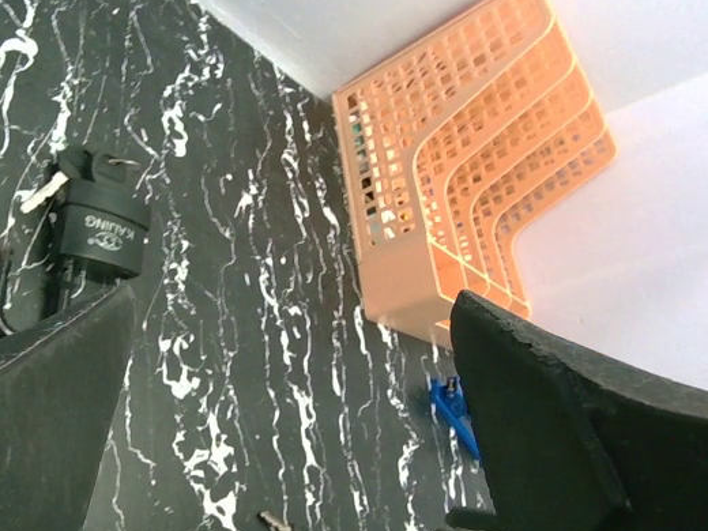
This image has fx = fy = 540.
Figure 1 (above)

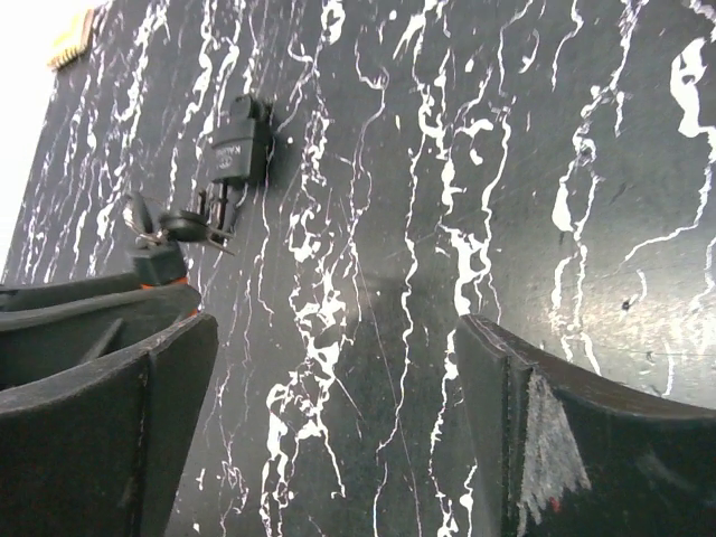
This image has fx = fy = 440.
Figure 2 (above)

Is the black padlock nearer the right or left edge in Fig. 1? Left.
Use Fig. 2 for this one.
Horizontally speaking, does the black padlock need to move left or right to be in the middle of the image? Right.
